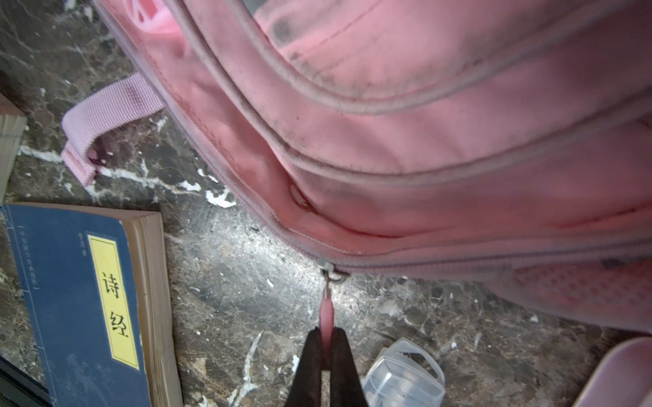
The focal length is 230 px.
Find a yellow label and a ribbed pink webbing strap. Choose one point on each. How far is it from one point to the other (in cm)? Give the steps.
Yellow label: pixel (103, 246), depth ~ 15.0 cm
Ribbed pink webbing strap: pixel (127, 100), depth ~ 13.8 cm
Difference across the image ~ 8.8 cm
Depth difference = 15.0 - 13.8 = 1.2 cm
Distance = sqrt(difference across the image**2 + depth difference**2) = sqrt(8.8**2 + 1.2**2) = 8.9 cm
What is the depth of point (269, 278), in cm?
15.2
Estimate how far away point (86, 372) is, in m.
0.188
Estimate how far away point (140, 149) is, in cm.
15.1
